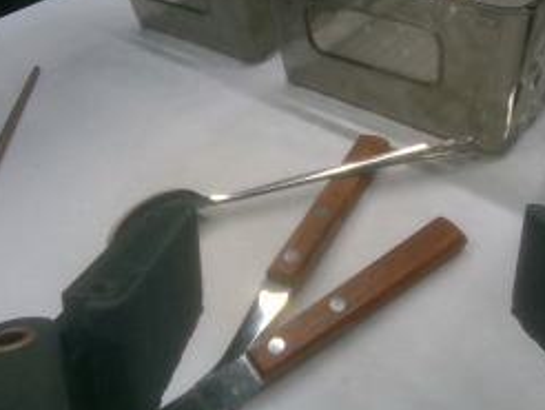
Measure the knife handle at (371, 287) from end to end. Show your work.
True size ≈ 9.6 cm
Edge pixels: (256, 365), (458, 229)
Size in the image = √((458 − 256)² + (365 − 229)²) = 244 px
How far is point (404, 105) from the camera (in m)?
0.25
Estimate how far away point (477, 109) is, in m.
0.22
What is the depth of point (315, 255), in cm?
20.1
